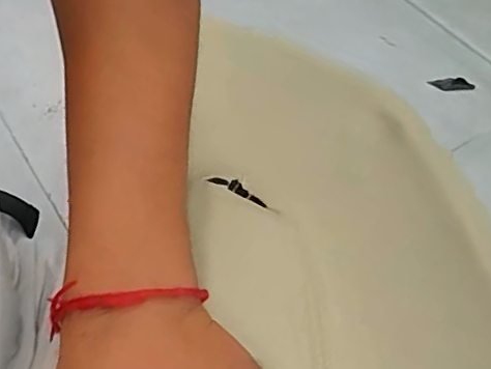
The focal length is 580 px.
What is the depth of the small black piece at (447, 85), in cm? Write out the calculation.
Edges: (426, 82), (475, 87)
True size ≈ 8.4 cm
Size in the image = √((475 − 426)² + (87 − 82)²) = 49 px
Distance from the camera = focal length × true size / size in the image = 580 × 8.4 / 49 = 99.4 cm
